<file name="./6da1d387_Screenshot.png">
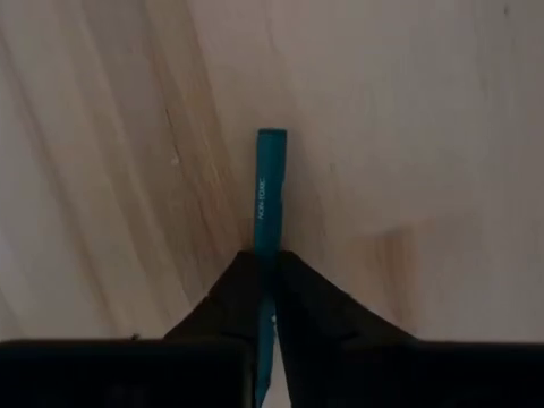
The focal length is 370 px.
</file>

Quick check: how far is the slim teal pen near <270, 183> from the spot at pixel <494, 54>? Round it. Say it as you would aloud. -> seven centimetres
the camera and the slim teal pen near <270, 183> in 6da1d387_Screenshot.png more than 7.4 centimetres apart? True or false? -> true
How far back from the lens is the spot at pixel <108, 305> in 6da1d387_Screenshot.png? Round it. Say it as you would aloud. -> ten centimetres
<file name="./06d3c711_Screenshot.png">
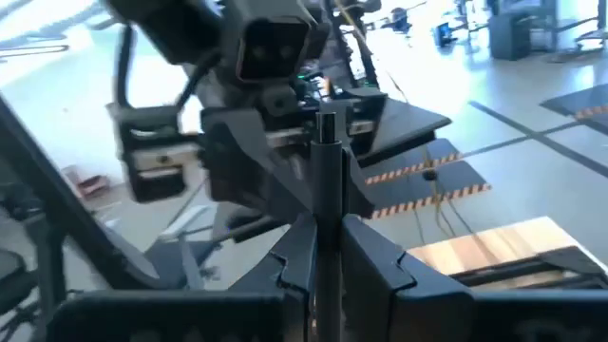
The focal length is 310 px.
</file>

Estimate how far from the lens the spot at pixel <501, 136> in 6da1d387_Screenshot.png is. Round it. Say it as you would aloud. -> ten centimetres
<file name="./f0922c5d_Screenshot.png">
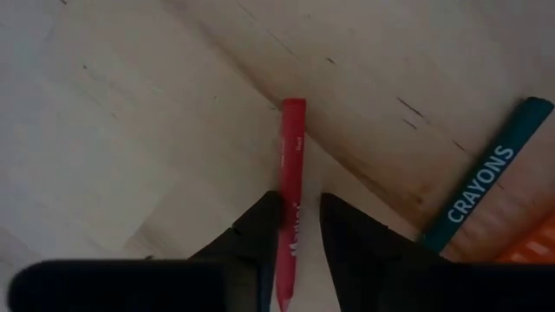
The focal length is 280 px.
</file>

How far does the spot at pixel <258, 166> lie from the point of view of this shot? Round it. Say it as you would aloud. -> ten centimetres
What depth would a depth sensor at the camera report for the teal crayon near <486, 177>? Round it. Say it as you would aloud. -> ten centimetres
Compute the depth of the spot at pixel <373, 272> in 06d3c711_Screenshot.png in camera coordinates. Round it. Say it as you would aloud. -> seven centimetres
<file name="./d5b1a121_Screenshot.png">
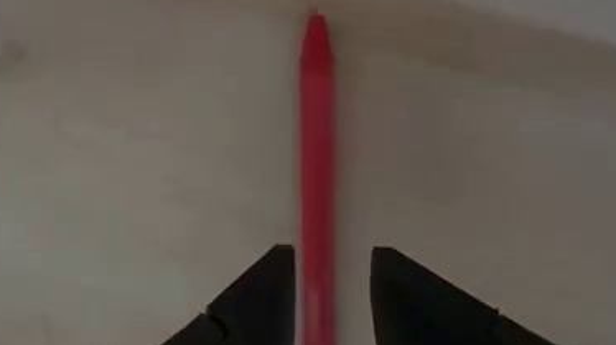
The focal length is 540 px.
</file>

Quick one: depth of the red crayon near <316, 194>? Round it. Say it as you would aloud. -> thirteen centimetres
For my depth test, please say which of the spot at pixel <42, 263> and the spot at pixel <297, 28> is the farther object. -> the spot at pixel <42, 263>
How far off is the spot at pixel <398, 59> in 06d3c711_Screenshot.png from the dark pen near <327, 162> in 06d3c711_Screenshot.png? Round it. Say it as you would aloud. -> five hundred twenty-four centimetres
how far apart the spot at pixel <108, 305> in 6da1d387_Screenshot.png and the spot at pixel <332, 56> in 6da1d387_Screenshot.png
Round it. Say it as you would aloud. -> nine centimetres
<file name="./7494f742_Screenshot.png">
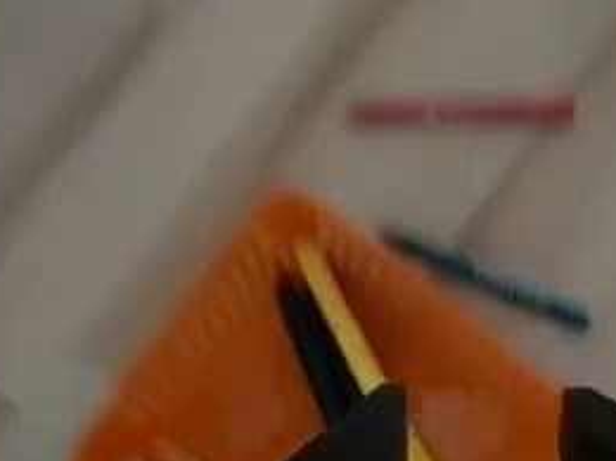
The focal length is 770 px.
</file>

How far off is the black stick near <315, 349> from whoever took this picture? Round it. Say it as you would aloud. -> twenty-eight centimetres
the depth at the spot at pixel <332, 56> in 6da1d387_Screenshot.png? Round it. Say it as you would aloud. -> ten centimetres
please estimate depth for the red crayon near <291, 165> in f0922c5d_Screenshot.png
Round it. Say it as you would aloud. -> ten centimetres
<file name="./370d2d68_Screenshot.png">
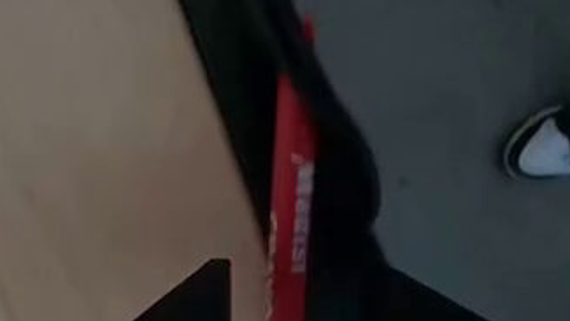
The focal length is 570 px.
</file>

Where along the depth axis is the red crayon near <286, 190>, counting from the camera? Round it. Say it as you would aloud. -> twelve centimetres
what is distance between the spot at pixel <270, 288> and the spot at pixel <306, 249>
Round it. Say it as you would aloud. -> one centimetre
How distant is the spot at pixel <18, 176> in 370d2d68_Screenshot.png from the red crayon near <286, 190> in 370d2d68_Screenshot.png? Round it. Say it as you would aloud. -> six centimetres
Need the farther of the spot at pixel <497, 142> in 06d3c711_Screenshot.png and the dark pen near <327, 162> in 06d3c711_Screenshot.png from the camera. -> the spot at pixel <497, 142> in 06d3c711_Screenshot.png
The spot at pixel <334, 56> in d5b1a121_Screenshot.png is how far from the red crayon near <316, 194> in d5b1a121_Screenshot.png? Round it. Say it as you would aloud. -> three centimetres
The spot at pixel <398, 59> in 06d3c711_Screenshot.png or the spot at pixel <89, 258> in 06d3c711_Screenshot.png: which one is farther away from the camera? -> the spot at pixel <398, 59> in 06d3c711_Screenshot.png
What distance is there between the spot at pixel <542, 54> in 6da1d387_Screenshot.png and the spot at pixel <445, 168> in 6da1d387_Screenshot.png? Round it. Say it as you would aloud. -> four centimetres
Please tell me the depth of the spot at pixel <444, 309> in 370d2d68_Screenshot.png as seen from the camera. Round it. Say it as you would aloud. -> eight centimetres
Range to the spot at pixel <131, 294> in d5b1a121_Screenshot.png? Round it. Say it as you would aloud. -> fourteen centimetres
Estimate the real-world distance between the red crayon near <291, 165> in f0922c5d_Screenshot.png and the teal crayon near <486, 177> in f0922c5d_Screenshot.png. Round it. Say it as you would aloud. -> seven centimetres
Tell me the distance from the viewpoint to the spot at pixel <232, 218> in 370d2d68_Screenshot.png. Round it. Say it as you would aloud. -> twelve centimetres
